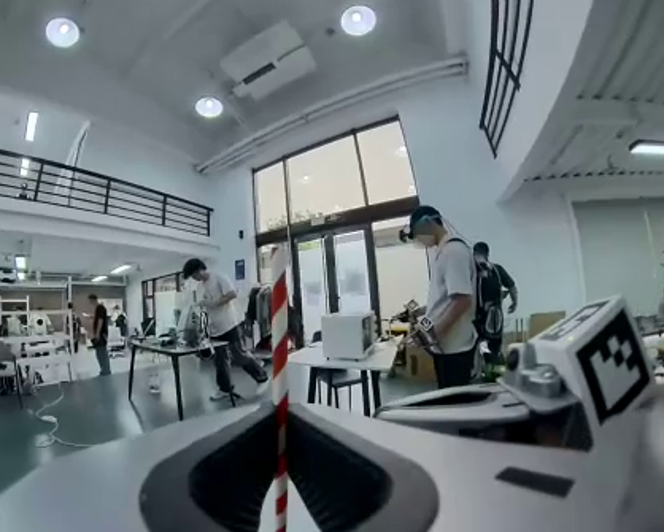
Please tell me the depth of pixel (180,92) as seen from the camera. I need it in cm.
I'd estimate 385.8 centimetres.

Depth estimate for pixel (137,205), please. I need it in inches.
146.7 inches or so.

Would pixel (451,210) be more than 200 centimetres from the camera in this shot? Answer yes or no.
yes

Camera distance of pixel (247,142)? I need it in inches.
It's about 181.6 inches away.

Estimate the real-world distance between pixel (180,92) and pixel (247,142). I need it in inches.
I get 73.3 inches.

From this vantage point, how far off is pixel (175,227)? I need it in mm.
Roughly 4258 millimetres from the viewpoint.

